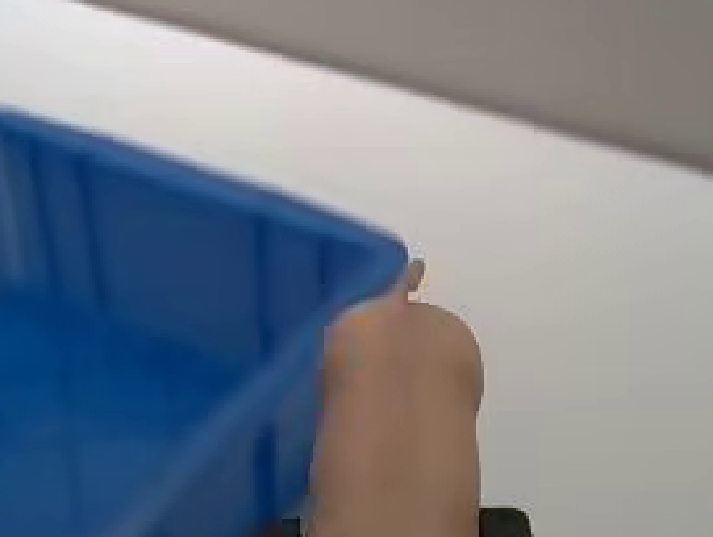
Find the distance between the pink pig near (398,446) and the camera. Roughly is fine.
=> That's 17 cm.
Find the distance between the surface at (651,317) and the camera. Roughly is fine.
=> That's 41 cm.
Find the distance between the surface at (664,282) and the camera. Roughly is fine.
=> That's 43 cm.
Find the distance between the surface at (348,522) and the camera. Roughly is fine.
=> That's 16 cm.
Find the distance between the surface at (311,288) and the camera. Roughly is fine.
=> That's 34 cm.
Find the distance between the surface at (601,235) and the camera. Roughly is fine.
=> That's 46 cm.
